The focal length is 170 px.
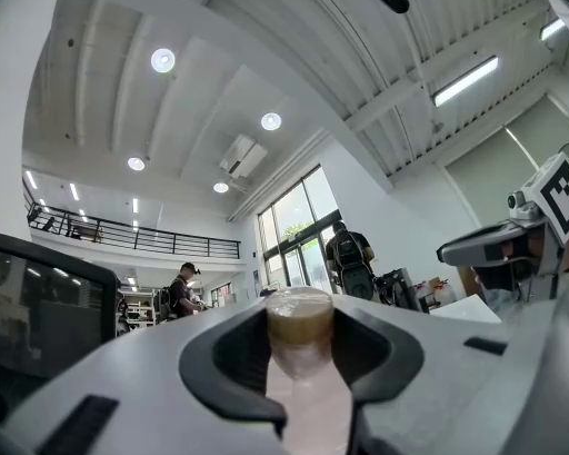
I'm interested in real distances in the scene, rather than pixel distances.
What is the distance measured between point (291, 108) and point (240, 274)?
21.284 feet

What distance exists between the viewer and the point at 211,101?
12.896ft

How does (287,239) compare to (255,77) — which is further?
(287,239)

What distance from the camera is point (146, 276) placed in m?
4.941

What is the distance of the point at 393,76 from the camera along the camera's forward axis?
1.240 metres

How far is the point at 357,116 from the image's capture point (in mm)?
1675

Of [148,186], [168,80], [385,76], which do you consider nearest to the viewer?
[385,76]

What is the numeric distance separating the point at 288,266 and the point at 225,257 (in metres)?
2.742

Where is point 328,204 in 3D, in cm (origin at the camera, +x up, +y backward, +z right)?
(67.5, -470.7, 126.9)

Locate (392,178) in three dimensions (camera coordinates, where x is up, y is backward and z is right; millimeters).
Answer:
(1047, -3111, 2341)

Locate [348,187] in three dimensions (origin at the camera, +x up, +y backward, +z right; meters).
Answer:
(0.991, -3.899, 1.582)

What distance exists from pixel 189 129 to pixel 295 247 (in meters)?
5.165

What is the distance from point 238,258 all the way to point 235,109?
558.2 centimetres

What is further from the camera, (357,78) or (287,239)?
(287,239)

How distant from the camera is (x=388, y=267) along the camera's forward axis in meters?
2.988

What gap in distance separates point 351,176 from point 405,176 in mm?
1296

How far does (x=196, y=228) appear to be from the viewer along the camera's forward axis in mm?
6259

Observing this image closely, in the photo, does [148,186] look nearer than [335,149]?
No

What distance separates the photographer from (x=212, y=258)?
6.121 m

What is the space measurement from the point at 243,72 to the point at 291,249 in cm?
536.2

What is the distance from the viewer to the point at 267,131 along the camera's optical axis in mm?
5022

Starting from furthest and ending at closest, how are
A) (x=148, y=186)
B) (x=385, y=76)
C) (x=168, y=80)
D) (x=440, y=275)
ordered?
(x=148, y=186) > (x=168, y=80) > (x=440, y=275) > (x=385, y=76)

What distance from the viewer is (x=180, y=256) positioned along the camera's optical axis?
525.9 centimetres
